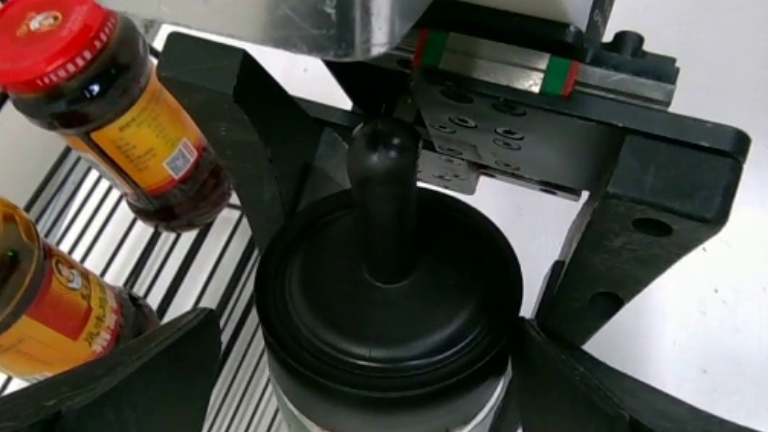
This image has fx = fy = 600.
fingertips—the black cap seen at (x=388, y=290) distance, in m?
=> The gap is 0.020 m.
